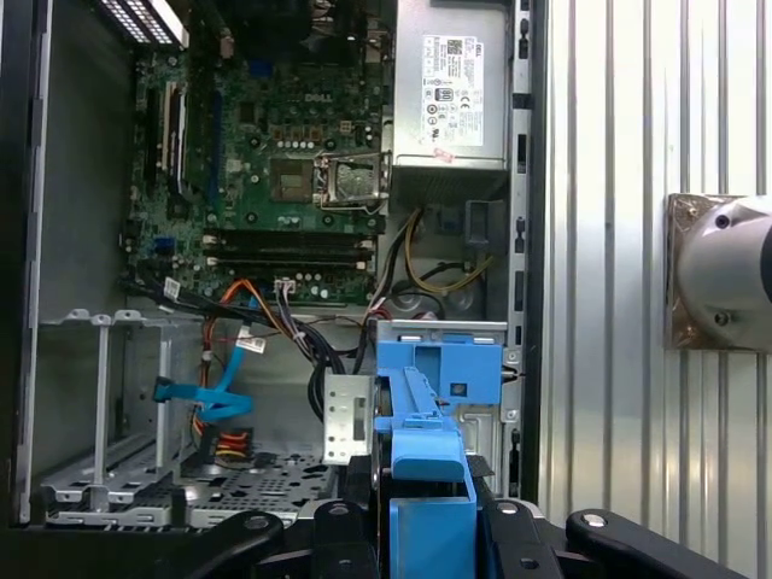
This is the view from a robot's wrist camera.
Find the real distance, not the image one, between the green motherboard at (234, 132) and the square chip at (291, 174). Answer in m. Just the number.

0.071

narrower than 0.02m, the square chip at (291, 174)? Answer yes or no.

no

